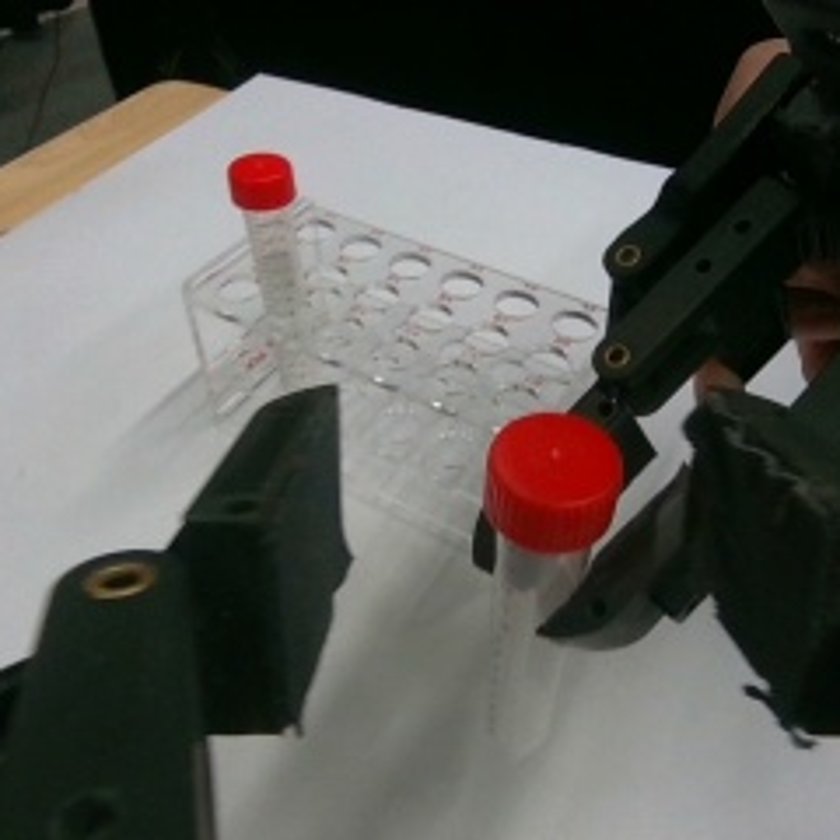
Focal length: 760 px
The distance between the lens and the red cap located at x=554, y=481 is five inches.
